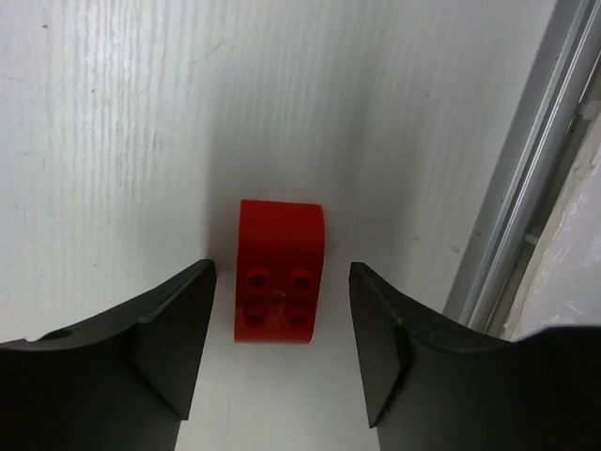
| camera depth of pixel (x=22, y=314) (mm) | 151 |
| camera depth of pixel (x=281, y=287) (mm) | 136 |
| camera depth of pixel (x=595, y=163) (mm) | 147 |
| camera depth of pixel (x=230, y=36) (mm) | 122 |
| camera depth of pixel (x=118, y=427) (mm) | 73 |
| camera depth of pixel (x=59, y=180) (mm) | 133 |
